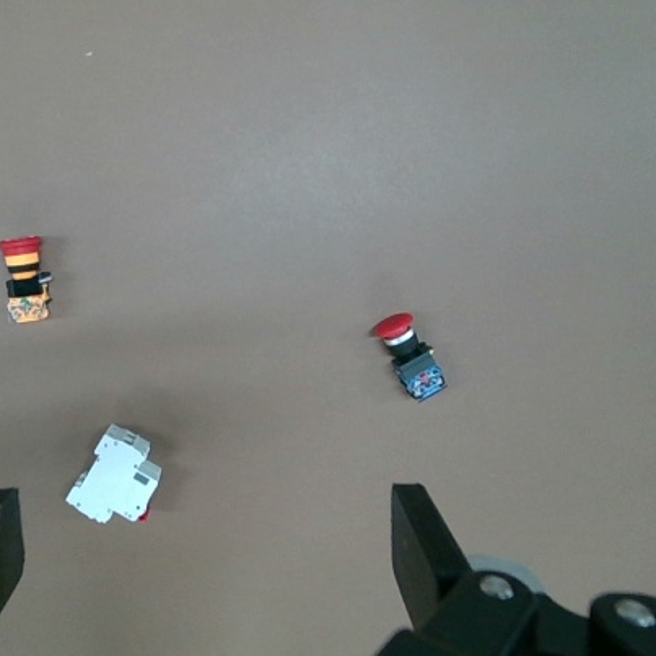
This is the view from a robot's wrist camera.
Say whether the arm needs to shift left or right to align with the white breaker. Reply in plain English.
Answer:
Left, that's it.
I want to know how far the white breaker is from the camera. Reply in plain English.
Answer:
About 57.5 centimeters.
